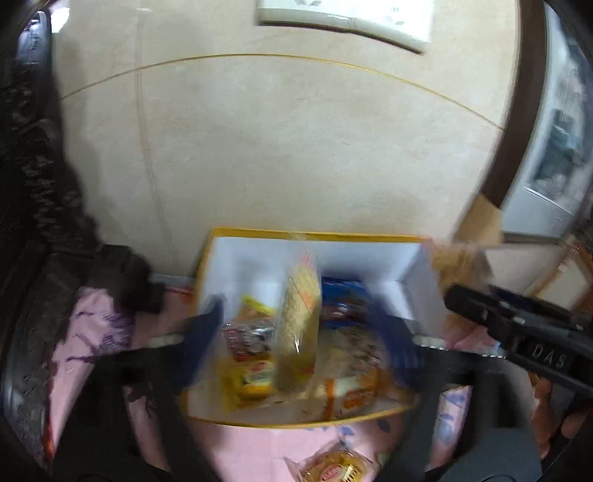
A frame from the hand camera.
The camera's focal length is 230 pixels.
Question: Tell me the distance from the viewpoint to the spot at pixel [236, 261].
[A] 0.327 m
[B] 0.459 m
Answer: A

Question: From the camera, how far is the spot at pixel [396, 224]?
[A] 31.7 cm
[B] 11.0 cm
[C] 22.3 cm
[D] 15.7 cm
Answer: A

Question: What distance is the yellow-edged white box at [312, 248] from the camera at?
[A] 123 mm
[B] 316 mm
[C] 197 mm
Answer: B

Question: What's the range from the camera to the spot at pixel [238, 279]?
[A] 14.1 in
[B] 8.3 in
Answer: A

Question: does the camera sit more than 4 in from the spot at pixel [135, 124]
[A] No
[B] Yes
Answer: B

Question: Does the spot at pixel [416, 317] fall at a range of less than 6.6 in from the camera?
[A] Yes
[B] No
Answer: B

